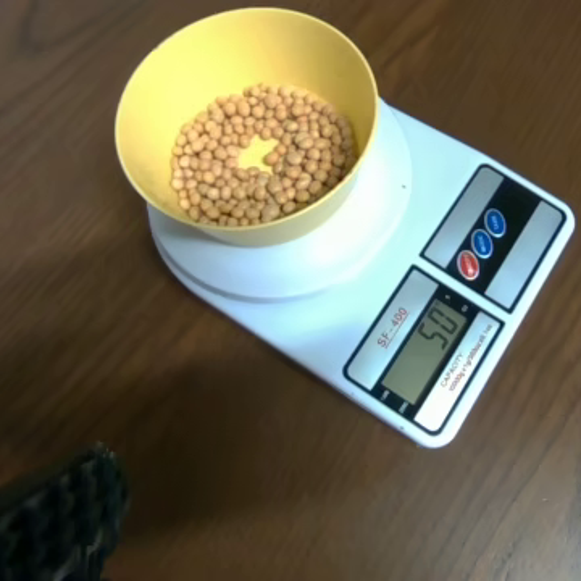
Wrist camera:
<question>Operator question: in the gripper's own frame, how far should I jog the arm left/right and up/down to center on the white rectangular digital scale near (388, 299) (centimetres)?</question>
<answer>To line the gripper up with the white rectangular digital scale near (388, 299) in its own frame, it should move 1.3 cm to the right and 4.8 cm down.</answer>
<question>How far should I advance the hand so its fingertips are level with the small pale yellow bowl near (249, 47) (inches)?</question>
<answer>The small pale yellow bowl near (249, 47) is 8.7 in ahead.</answer>
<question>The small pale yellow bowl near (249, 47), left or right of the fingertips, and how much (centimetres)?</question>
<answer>Approximately 5.7 cm to the left.</answer>
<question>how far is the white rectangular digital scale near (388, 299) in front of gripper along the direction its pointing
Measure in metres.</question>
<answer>Approximately 0.165 m.</answer>
